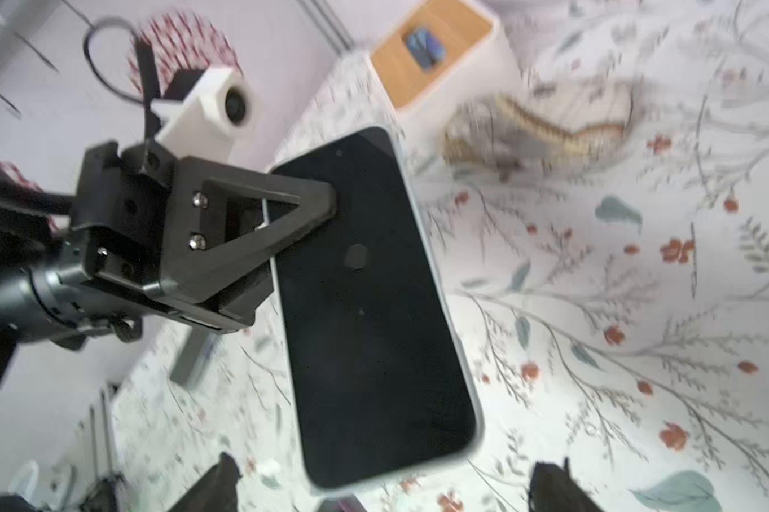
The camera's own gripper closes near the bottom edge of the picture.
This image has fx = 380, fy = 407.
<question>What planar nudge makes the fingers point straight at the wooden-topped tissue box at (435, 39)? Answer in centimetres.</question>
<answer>right by 4.9, then up by 11.5</answer>
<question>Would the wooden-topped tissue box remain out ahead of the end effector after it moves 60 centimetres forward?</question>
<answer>No</answer>
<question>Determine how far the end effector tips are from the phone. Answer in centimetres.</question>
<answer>7.1</answer>
